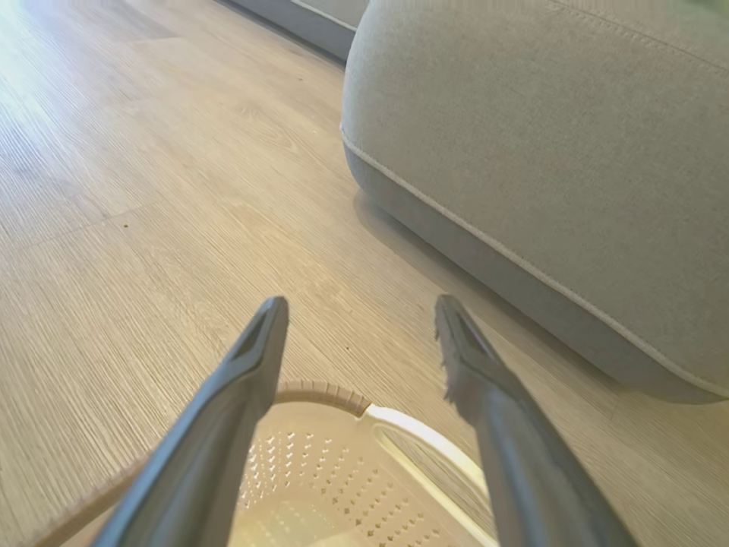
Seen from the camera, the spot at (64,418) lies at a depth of 331 millimetres.
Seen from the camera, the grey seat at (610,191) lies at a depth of 318 millimetres.
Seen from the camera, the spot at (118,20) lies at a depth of 971 millimetres.
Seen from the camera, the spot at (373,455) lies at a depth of 238 millimetres.
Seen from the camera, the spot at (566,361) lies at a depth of 486 millimetres.
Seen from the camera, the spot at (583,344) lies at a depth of 423 millimetres.
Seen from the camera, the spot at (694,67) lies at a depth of 262 millimetres.
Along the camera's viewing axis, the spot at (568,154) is 329 millimetres out.
